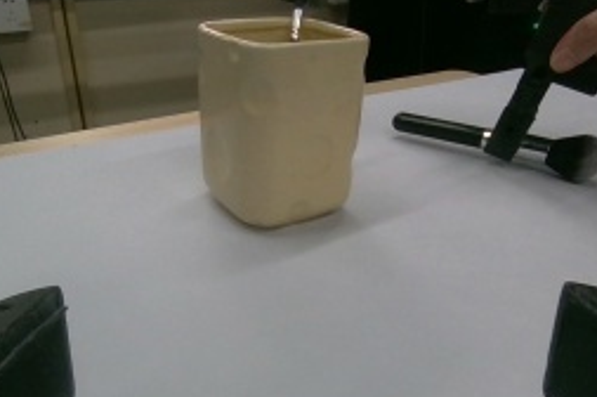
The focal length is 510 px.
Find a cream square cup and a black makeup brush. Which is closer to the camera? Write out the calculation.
Cream square cup: at (279, 86), depth ≈ 26.5 cm
Black makeup brush: at (574, 154), depth ≈ 36.9 cm
Comparison: 26.5 < 36.9
Answer: cream square cup
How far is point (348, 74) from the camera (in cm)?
28.1
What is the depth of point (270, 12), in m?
1.652
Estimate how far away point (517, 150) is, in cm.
39.2
